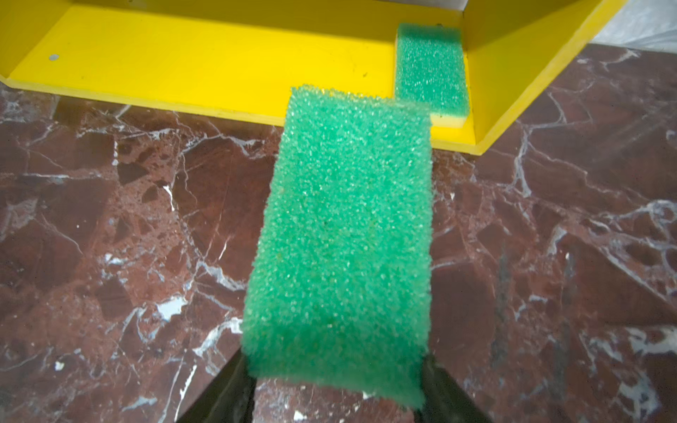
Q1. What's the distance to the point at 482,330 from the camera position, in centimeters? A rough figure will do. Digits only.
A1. 18

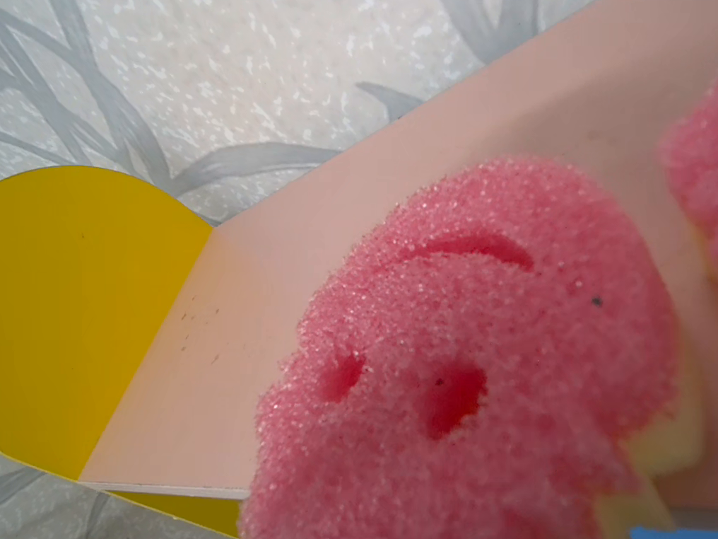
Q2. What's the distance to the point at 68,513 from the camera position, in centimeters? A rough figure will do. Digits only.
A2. 61

